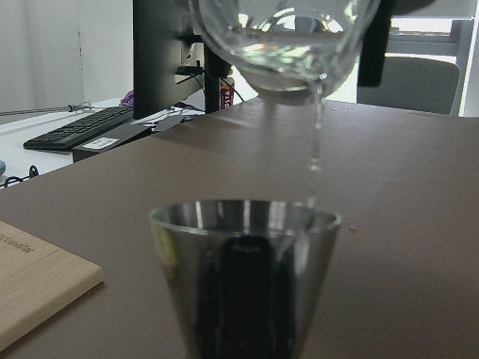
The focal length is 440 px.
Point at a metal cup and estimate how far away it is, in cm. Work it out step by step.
Location: (243, 262)
Edges: (167, 279), (322, 279)
Span in the image = 322 - 167 = 155 px
Physical span ~ 4.4 cm
Depth = focal length * physical span / span in the image = 440 * 4.4 / 155 = 12.5 cm
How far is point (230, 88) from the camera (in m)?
1.375
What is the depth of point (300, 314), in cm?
12.2
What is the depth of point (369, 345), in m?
0.372
